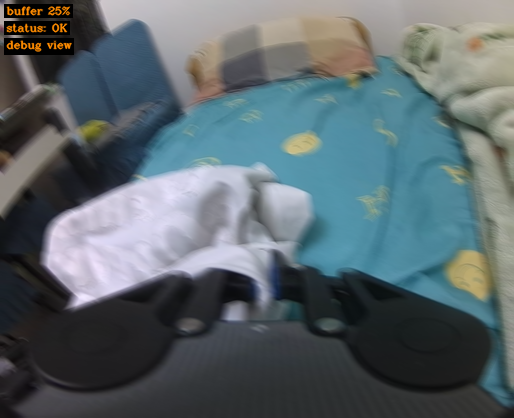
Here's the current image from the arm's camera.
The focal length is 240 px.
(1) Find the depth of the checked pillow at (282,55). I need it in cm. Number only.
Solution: 76.9
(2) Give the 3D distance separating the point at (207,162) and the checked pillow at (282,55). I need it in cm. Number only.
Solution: 57.3
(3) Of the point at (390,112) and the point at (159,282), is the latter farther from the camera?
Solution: No.
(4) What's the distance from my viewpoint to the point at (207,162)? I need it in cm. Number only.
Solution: 48.2
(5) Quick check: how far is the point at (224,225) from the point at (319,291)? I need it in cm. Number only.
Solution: 13.3
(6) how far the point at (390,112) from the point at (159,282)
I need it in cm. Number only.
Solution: 55.3
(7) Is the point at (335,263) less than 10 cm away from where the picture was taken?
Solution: No.
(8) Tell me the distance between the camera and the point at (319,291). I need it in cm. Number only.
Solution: 7.6
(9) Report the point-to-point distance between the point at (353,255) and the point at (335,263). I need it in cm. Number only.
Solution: 2.1
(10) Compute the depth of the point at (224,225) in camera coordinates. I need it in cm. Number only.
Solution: 19.9
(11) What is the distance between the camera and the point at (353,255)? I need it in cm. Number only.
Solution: 23.8
